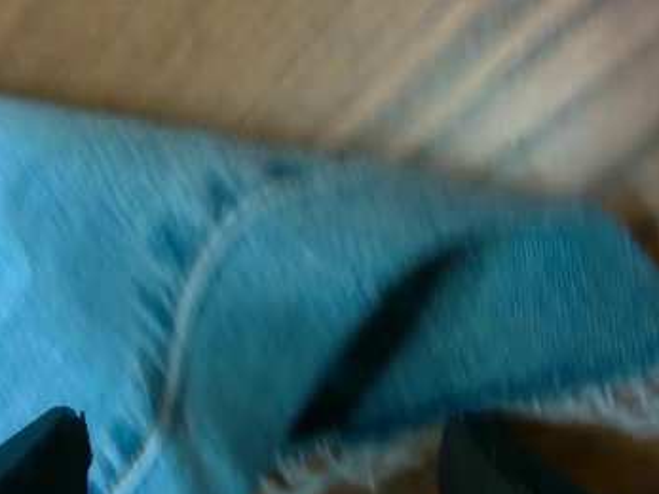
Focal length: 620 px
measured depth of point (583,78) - 9.5 centimetres
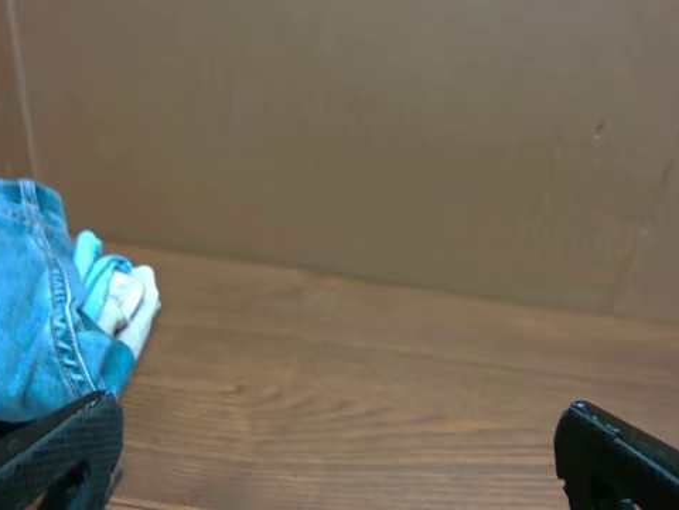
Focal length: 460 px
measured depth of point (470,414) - 40.6 centimetres
